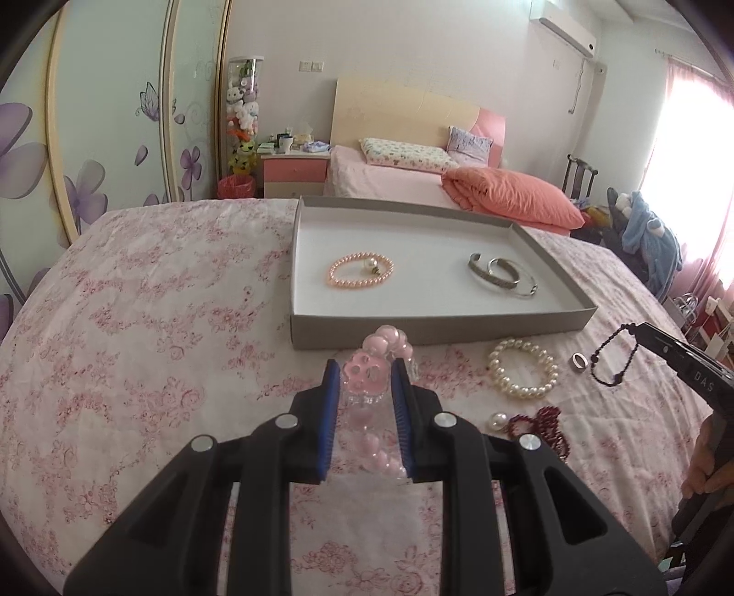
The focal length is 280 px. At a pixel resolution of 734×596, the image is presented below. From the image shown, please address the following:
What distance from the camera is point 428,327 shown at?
0.649 ft

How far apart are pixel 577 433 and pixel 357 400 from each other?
0.19 metres

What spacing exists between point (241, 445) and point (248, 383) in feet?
0.35

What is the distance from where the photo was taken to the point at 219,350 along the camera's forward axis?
0.600 ft

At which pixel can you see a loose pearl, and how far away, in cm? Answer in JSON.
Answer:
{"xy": [498, 421], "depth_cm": 16.4}

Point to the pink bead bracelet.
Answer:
(367, 372)

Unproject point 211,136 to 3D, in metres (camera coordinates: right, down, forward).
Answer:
(-1.100, -1.165, 1.545)

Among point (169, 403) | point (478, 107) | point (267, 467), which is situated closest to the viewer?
point (267, 467)

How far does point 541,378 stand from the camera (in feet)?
0.67

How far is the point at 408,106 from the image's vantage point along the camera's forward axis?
69.12 inches

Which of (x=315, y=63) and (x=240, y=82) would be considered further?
(x=315, y=63)

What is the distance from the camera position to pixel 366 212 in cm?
34.8

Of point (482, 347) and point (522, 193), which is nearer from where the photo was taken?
point (482, 347)

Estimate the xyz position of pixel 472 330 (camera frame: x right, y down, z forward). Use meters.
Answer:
(0.085, 0.024, 0.212)

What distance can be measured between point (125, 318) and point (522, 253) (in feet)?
1.60

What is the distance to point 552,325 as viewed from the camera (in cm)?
23.6

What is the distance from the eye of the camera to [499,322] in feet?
0.69

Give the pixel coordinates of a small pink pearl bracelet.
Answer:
(361, 270)

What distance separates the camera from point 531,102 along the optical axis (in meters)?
1.80

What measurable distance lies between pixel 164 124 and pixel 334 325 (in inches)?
57.63
